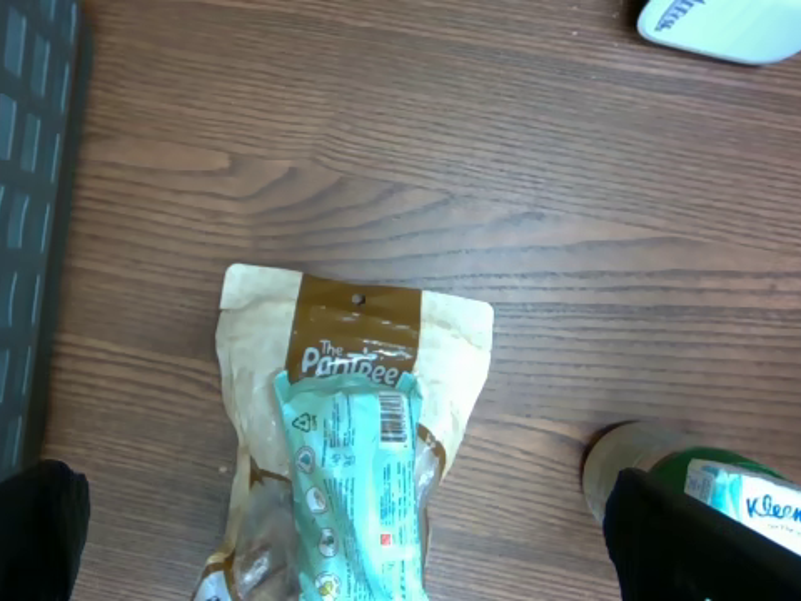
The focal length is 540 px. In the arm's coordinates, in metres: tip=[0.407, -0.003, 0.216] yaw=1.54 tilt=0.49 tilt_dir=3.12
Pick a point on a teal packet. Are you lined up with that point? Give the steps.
Teal packet: at (351, 418)
Spot straight below the gripper: (341, 382)
Error right in the image ≈ 0.006 m
Error up in the image ≈ -0.017 m
Image right, in the arm's axes = (cos(yaw), sin(yaw)) = (cos(1.54), sin(1.54)) = (0.031, 1.000)
Image up, in the arm's axes = (-sin(yaw), cos(yaw)) = (-1.000, 0.031)
Move = error right × image right + error up × image up = 0.006 × (0.031, 1.000) + (-0.017) × (-1.000, 0.031) = (0.017, 0.005) m
Target = tip + move = (0.407, -0.003) + (0.017, 0.005) = (0.424, 0.002) m
Length of the move = √(0.017² + 0.005²) = 0.018 m
Lined up (within 0.02 m)? 0.018 < 0.02, so yes
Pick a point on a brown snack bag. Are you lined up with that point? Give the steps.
Brown snack bag: at (311, 326)
Spot straight below the gripper: (341, 382)
Error right in the image ≈ -0.016 m
Error up in the image ≈ 0.029 m
Image right, in the arm's axes = (cos(yaw), sin(yaw)) = (cos(1.54), sin(1.54)) = (0.031, 1.000)
Image up, in the arm's axes = (-sin(yaw), cos(yaw)) = (-1.000, 0.031)
Move = error right × image right + error up × image up = -0.016 × (0.031, 1.000) + 0.029 × (-1.000, 0.031) = (-0.029, -0.015) m
Target = tip + move = (0.407, -0.003) + (-0.029, -0.015) = (0.378, -0.018) m
Length of the move = √((-0.029)² + (-0.015)²) = 0.033 m
Lined up (within 0.02 m)? 0.033 ≥ 0.02, so no
